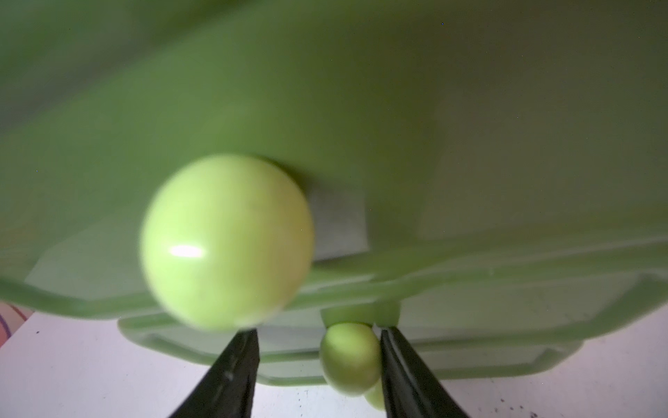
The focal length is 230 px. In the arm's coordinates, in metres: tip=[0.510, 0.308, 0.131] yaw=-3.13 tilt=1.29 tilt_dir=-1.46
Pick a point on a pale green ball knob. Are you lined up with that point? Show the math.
Pale green ball knob: pixel (349, 344)
Going straight down, the gripper lands at: (326, 342)
Error right in the image ≈ 0.012 m
Error up in the image ≈ -0.005 m
Image right, in the arm's axes = (cos(yaw), sin(yaw)) = (cos(-3.13), sin(-3.13)) = (-1.000, -0.012)
Image up, in the arm's axes = (-sin(yaw), cos(yaw)) = (0.012, -1.000)
Move = error right * image right + error up * image up = 0.012 * (-1.000, -0.012) + (-0.005) * (0.012, -1.000) = (-0.012, 0.005) m
Goal = tip + move = (0.510, 0.308) + (-0.012, 0.005) = (0.498, 0.313) m
Distance to move = sqrt((-0.012)^2 + 0.005^2) = 0.013 m
Lined up (within 0.02 m)? 0.013 < 0.02, so yes
